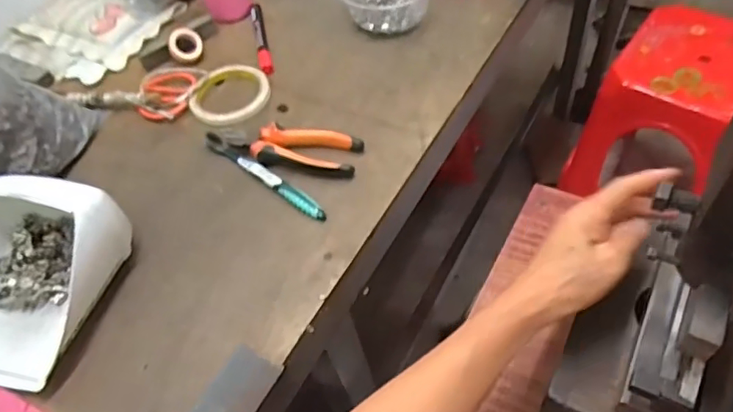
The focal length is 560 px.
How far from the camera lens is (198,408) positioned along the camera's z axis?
0.472 m

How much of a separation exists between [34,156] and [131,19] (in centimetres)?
27.7

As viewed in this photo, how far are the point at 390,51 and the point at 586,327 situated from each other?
0.440 meters

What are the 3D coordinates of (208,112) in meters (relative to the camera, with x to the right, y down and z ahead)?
(-0.185, -0.110, 0.688)

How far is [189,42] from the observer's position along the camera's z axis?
2.423 ft

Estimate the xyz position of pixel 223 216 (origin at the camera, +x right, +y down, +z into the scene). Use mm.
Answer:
(-145, 11, 590)

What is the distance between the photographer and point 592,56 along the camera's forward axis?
1370 mm

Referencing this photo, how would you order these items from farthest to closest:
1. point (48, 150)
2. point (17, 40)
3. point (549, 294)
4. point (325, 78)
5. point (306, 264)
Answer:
point (17, 40) > point (325, 78) > point (48, 150) > point (306, 264) > point (549, 294)

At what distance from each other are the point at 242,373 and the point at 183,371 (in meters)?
0.054

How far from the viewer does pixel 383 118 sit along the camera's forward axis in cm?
64.7

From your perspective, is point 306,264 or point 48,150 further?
point 48,150

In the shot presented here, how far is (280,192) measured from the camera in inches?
23.36

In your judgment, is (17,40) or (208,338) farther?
(17,40)

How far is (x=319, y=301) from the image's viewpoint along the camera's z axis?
0.517 m

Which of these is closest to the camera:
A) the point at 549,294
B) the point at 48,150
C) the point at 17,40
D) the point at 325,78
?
the point at 549,294

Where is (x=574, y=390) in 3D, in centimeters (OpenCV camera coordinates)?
(15.4, 13.6, 39.6)

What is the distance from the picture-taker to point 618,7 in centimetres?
127.6

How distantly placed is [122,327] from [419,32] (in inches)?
19.42

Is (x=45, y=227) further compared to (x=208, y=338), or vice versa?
(x=45, y=227)

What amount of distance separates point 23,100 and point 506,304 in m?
0.521

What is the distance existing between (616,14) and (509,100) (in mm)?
322

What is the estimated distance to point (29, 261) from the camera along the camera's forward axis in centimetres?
55.7

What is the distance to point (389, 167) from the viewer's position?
605 mm
